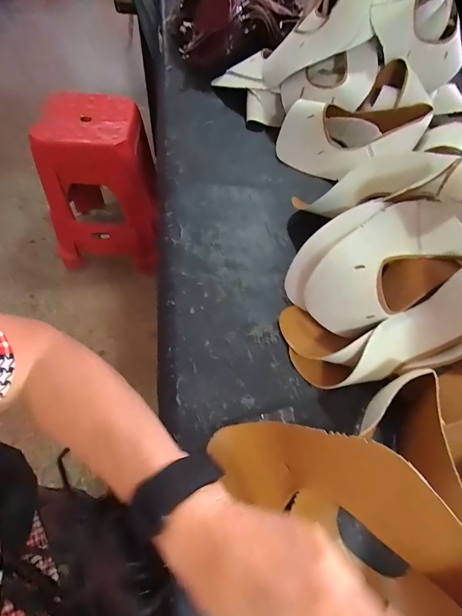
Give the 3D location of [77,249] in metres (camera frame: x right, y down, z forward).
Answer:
(-0.630, -0.241, 1.299)

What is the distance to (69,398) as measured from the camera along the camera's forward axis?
0.713ft

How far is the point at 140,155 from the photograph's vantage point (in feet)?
4.287

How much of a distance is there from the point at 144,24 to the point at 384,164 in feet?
4.260

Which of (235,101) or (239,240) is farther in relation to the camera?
(235,101)

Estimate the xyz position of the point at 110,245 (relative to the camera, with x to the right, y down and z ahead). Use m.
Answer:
(-0.499, -0.260, 1.315)

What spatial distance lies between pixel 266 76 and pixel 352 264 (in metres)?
0.484

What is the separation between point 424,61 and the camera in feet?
1.791

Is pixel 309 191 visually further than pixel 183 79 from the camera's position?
No

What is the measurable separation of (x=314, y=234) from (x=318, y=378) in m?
0.183

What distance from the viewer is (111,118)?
3.921 ft

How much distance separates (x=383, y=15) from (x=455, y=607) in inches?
30.08

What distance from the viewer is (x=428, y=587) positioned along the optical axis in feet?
0.893

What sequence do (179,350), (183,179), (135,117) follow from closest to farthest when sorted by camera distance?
(179,350), (183,179), (135,117)

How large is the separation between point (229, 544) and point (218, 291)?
311 millimetres

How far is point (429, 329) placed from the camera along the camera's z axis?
1.189ft

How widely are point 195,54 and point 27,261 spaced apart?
1.288 meters

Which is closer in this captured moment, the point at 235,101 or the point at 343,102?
the point at 343,102

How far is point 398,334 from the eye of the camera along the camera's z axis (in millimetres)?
369

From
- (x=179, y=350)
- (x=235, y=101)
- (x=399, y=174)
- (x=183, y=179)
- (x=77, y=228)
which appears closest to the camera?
(x=179, y=350)

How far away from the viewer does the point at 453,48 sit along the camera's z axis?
20.74 inches

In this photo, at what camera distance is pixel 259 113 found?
2.104 ft

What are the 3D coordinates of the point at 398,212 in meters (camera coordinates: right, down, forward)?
(0.206, -0.117, 0.390)
